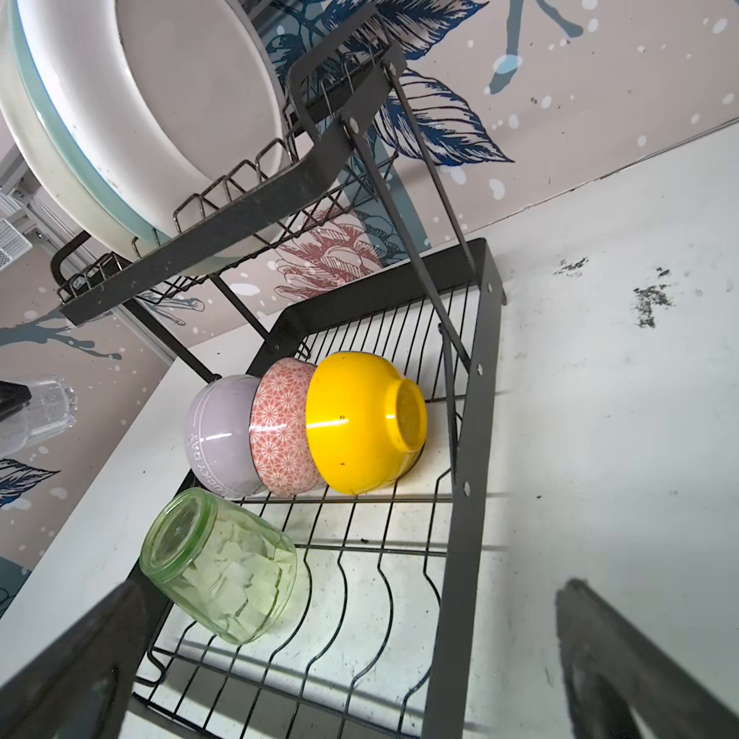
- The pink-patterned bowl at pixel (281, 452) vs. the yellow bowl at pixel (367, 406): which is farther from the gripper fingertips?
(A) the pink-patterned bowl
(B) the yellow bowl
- A
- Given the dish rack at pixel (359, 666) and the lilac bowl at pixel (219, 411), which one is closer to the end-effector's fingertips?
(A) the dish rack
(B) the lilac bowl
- A
